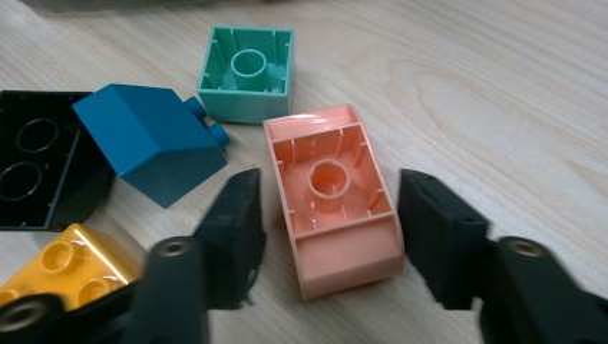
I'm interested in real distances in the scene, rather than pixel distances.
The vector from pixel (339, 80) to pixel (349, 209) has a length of 3 in.
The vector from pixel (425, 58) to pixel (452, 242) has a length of 4 in.
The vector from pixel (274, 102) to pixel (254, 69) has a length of 1 in.
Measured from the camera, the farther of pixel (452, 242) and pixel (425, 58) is pixel (425, 58).
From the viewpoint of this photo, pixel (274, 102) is 4 in away.
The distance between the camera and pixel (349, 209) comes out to 4 in.
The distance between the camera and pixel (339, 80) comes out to 5 in.
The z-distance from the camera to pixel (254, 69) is 5 in.
